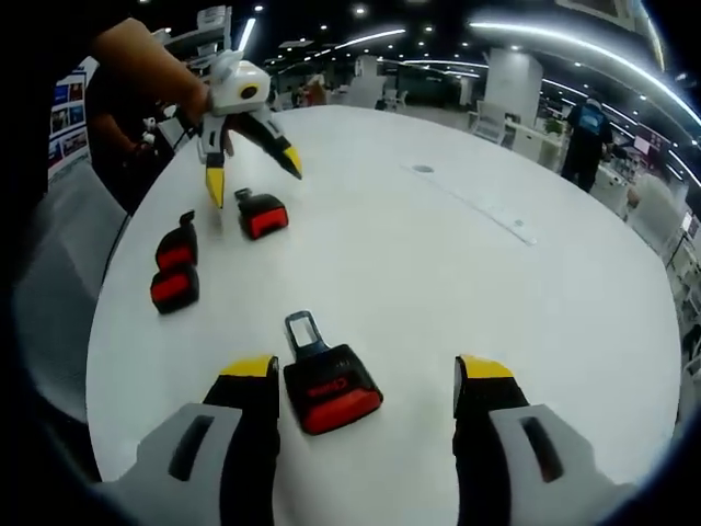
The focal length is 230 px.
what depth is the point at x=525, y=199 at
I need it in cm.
36.9
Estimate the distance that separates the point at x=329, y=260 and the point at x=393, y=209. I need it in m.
0.128
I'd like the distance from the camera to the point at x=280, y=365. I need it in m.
0.145
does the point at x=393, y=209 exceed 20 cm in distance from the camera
Yes
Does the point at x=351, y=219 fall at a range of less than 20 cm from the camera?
No
